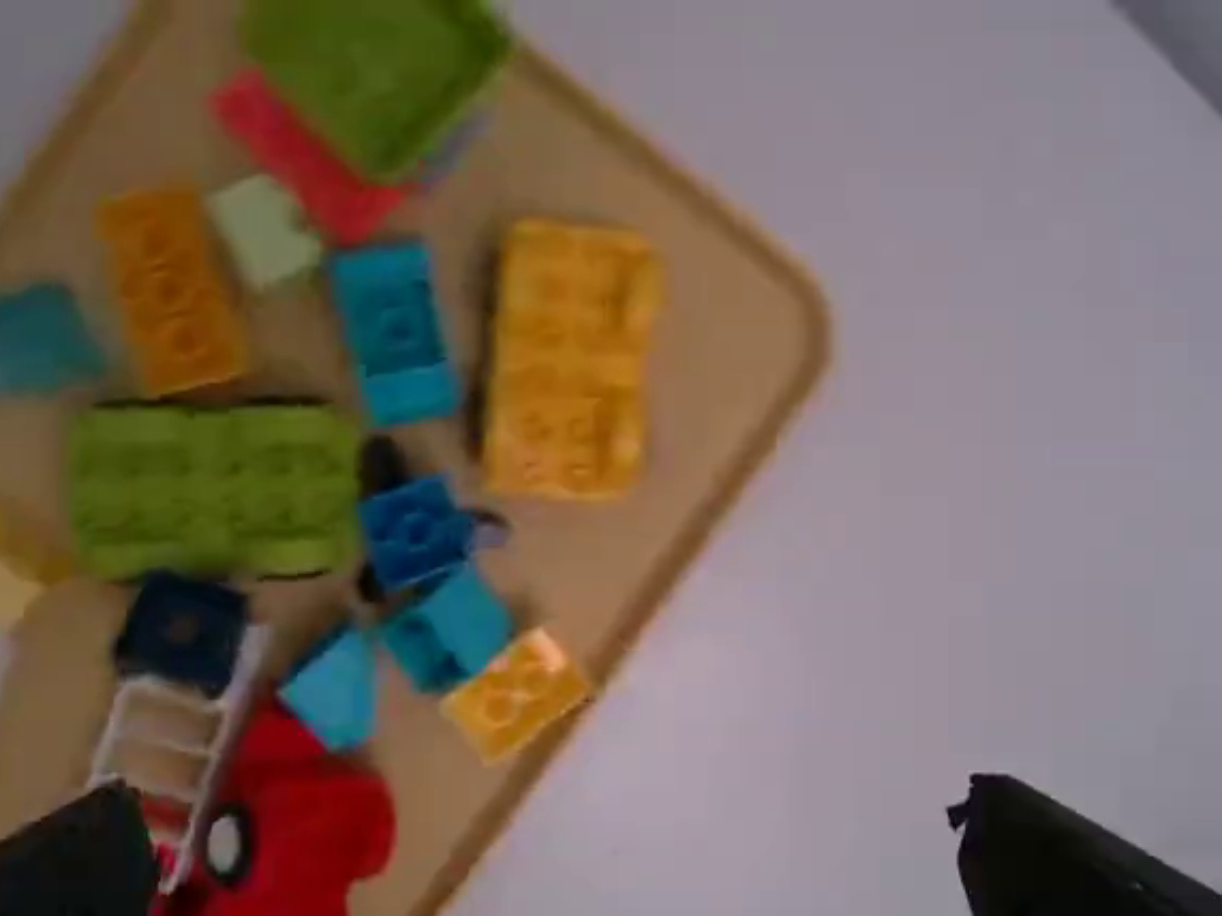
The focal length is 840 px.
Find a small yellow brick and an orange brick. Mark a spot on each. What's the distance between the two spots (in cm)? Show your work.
Small yellow brick: at (518, 690), depth ~ 30.2 cm
Orange brick: at (176, 292), depth ~ 27.6 cm
Offset across the image ~ 17.7 cm
Depth offset = 30.2 - 27.6 = 2.6 cm
Straight-line distance = sqrt(offset across the image**2 + depth offset**2) = sqrt(17.7**2 + 2.6**2) = 17.9 cm
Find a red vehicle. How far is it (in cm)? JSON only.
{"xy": [292, 865], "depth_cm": 27.3}
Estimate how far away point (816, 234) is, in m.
0.326
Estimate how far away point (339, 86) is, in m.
0.258
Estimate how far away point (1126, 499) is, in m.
0.356
